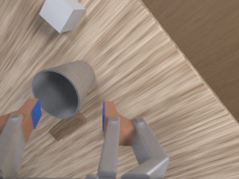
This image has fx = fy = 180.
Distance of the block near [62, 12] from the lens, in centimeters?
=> About 26.3 centimeters
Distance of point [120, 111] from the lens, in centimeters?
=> About 36.5 centimeters
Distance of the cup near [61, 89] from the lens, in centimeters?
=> About 33.2 centimeters
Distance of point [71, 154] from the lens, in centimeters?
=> About 46.3 centimeters
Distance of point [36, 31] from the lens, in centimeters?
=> About 33.6 centimeters
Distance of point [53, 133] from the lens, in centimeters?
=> About 41.5 centimeters
